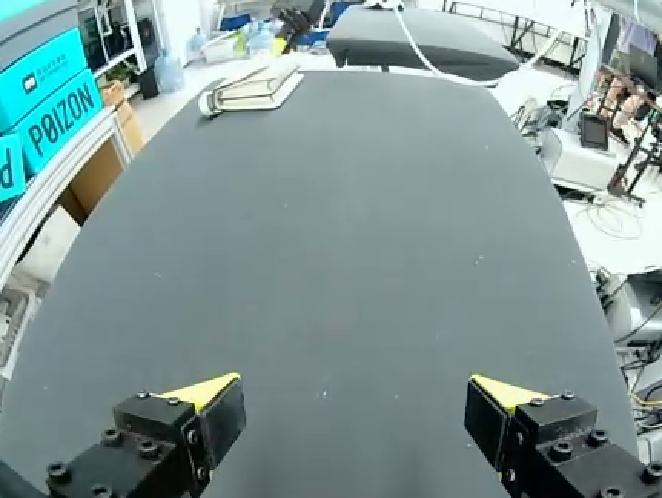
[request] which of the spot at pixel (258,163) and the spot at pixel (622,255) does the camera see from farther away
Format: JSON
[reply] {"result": "spot at pixel (622,255)"}
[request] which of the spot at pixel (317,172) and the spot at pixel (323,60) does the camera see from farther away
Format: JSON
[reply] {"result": "spot at pixel (323,60)"}
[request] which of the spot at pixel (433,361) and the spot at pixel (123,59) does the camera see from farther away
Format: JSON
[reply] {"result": "spot at pixel (123,59)"}
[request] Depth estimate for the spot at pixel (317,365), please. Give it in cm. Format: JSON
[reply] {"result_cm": 25.4}
